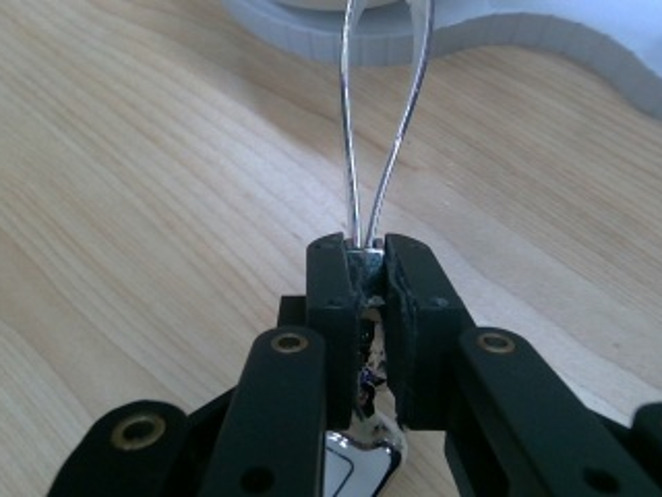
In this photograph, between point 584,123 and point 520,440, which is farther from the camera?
point 584,123

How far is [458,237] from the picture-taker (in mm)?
157

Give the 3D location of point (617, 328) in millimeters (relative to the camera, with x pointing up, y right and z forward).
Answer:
(-25, 92, 143)

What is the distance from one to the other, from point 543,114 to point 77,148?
0.605ft

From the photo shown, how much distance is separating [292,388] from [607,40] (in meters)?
0.17

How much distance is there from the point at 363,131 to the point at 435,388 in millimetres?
117

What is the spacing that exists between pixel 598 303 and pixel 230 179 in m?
0.14

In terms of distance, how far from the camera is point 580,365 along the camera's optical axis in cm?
14.1

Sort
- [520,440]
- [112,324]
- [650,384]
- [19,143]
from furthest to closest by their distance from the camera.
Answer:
[19,143] → [112,324] → [650,384] → [520,440]

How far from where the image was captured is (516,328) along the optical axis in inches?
5.75

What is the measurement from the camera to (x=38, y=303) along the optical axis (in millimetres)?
163

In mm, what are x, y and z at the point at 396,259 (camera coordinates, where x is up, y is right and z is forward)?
(-2, 14, 94)

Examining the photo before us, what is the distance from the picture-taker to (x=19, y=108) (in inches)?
7.53

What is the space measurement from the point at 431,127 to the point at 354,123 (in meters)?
0.03

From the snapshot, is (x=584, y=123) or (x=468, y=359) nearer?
(x=468, y=359)

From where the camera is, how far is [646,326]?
14.3 centimetres

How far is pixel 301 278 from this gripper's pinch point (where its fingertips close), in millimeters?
49

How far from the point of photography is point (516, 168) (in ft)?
0.54

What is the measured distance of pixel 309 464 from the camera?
0.05m

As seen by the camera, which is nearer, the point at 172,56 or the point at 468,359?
the point at 468,359

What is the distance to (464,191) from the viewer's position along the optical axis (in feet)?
0.53

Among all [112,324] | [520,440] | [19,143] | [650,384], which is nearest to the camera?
[520,440]

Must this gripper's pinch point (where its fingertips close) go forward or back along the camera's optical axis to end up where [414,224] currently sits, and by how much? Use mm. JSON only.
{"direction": "forward", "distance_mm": 47}

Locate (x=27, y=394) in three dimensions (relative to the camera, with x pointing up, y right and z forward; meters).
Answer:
(-0.050, -0.105, 0.153)

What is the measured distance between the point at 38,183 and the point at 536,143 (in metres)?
0.20

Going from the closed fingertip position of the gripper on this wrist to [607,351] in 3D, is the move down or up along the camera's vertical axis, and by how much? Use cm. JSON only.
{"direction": "down", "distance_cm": 2.4}

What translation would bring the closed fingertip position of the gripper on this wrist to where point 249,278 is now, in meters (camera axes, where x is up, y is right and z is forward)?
(-0.002, -0.037, 0.047)
